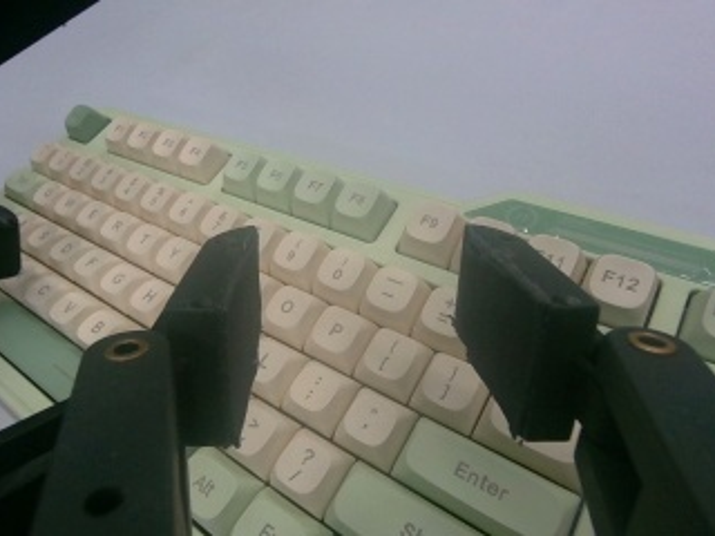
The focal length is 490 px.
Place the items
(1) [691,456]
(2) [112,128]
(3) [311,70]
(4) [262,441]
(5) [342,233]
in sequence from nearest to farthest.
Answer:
(1) [691,456]
(4) [262,441]
(5) [342,233]
(2) [112,128]
(3) [311,70]

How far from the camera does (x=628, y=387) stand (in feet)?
0.216

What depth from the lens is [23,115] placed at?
349 millimetres

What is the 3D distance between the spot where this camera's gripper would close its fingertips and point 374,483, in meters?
0.048

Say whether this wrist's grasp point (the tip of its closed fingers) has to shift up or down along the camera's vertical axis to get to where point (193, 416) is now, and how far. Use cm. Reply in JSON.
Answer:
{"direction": "down", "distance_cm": 1.8}

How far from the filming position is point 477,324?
0.323 ft

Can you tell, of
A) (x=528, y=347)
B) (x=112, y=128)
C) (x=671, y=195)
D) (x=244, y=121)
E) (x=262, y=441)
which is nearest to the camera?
(x=528, y=347)

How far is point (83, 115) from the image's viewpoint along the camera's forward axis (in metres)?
0.250

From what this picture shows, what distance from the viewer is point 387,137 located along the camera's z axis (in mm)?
254

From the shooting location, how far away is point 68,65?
39.0 cm

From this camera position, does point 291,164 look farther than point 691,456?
Yes

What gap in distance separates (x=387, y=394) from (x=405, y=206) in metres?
0.071

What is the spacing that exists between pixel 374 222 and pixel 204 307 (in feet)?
0.339

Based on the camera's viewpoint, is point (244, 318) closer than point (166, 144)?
Yes

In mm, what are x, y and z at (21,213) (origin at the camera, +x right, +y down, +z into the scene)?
(-161, -26, 221)

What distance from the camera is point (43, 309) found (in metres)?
0.179

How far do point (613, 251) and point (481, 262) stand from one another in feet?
0.246

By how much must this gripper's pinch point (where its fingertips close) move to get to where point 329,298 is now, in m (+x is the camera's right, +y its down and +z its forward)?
(-0.011, 0.003, 0.046)

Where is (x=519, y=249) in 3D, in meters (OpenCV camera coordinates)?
(0.031, -0.004, 0.095)

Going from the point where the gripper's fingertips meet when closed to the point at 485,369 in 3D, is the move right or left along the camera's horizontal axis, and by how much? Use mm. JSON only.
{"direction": "right", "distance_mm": 23}

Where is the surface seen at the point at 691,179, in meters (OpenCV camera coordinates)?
(0.133, -0.035, 0.203)

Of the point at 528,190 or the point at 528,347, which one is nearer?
the point at 528,347

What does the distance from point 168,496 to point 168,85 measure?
0.346 m

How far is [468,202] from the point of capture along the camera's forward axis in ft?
0.577

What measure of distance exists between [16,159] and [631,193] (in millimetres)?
358

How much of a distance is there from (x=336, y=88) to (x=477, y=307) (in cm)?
22.9

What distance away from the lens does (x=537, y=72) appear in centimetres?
26.6
